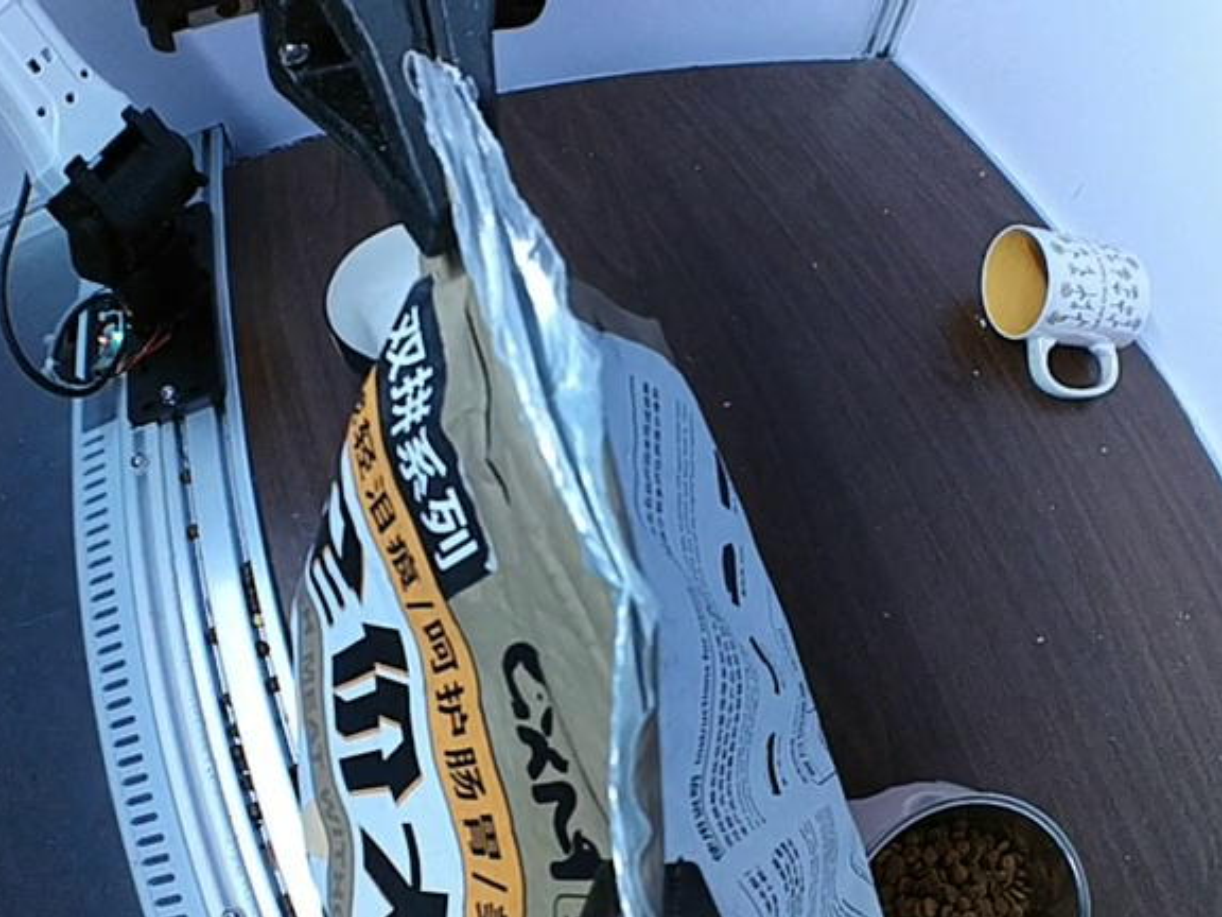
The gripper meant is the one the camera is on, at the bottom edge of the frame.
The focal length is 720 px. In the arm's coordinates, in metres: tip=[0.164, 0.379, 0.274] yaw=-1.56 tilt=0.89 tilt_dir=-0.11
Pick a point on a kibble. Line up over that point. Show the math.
Kibble: at (953, 881)
Where the gripper would land: (577, 854)
Offset right in the image ≈ 0.172 m
Offset up in the image ≈ -0.025 m
Image right, in the arm's axes = (cos(yaw), sin(yaw)) = (cos(-1.56), sin(-1.56)) = (0.011, -1.000)
Image up, in the arm's axes = (-sin(yaw), cos(yaw)) = (1.000, 0.011)
Move = offset right × image right + offset up × image up = 0.172 × (0.011, -1.000) + (-0.025) × (1.000, 0.011) = (-0.023, -0.172) m
New position = tip + move = (0.164, 0.379) + (-0.023, -0.172) = (0.141, 0.207) m
Length of the move = √((-0.023)² + (-0.172)²) = 0.174 m
Lined up before the move (within 0.02 m)? 0.174 ≥ 0.02, so no
